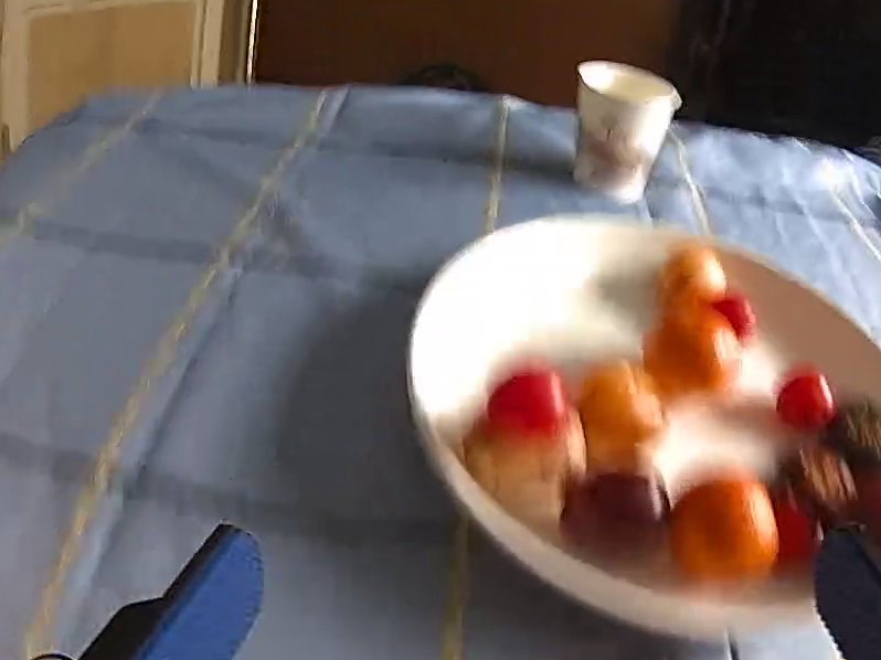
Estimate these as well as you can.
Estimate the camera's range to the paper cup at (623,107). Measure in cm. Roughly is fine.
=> 44 cm
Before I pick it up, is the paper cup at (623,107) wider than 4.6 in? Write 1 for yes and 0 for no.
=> 0
